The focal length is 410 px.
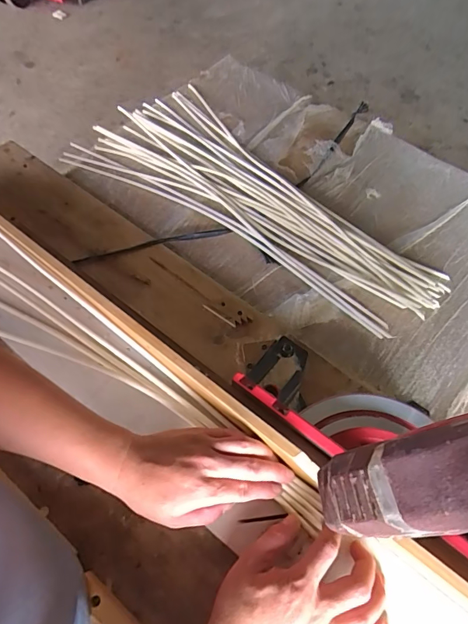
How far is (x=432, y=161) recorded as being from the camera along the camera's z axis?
0.873 meters

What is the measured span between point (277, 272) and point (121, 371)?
13.90 inches

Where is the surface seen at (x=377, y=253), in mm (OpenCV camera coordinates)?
(255, -104, 716)

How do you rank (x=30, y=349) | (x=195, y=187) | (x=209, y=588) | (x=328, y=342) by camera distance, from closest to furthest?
(x=209, y=588), (x=30, y=349), (x=328, y=342), (x=195, y=187)

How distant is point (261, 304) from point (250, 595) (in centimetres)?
43.3

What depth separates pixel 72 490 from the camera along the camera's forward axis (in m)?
0.441

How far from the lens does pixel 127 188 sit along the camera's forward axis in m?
0.825

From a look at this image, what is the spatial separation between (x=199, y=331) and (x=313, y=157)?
1.532 feet

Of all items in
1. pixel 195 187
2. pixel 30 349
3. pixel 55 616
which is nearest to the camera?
pixel 55 616

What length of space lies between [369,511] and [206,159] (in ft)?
2.548

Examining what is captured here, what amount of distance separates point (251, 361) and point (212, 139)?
52.3cm

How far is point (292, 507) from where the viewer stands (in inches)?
16.20

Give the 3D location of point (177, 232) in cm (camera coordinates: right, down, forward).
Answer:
(-10.5, -14.8, 76.1)

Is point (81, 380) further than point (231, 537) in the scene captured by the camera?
Yes

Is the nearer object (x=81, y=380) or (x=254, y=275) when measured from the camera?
(x=81, y=380)

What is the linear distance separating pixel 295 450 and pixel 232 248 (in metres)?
0.434

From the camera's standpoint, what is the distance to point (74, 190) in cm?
79.3

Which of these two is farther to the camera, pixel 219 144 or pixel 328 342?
pixel 219 144

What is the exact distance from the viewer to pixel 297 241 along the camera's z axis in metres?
0.752

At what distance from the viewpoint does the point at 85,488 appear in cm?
44.2

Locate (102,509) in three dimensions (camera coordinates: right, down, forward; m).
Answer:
(-0.139, 0.208, 0.432)

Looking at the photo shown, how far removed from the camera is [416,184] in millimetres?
825

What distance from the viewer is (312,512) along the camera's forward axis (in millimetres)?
413
